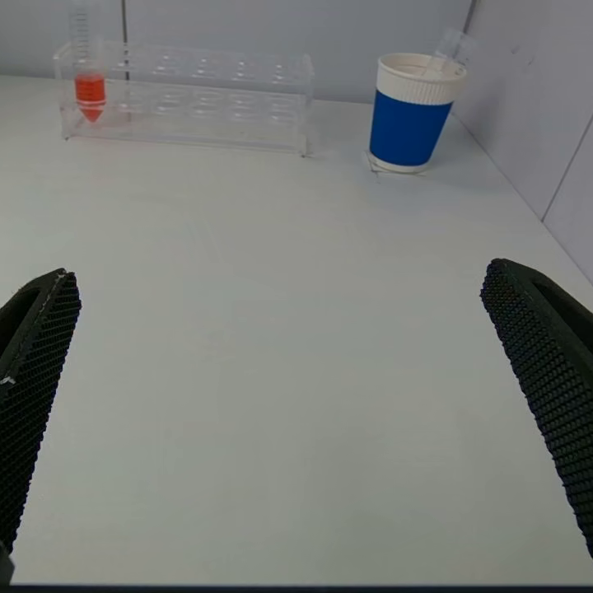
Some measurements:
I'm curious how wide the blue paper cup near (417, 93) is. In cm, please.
About 6.3 cm, judging by the image.
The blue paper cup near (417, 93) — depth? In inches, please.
Maybe 17.9 in.
